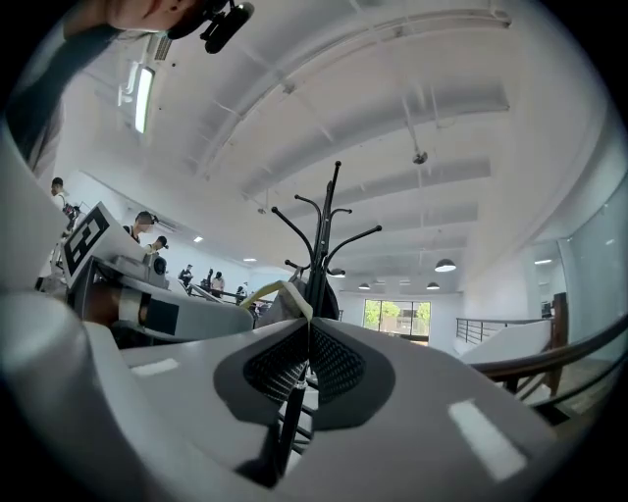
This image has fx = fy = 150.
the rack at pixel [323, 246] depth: 49.9 cm
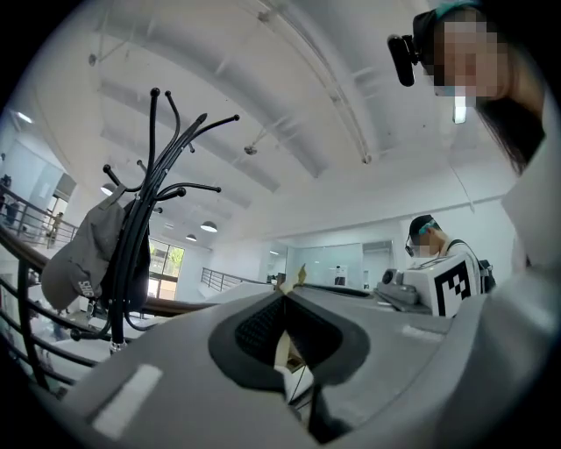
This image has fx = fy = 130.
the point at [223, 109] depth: 174.2 cm
